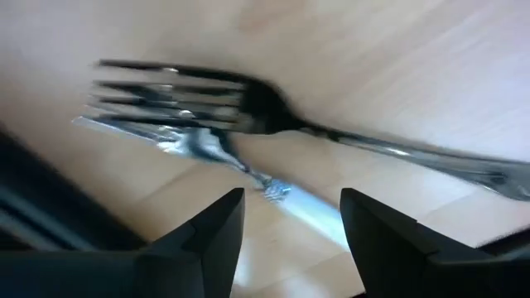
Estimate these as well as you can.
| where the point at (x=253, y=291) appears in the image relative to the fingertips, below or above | below |
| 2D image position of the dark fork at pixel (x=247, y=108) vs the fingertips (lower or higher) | higher |
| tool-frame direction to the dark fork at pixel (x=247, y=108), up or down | up |
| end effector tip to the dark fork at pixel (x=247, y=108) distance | 4.1cm |
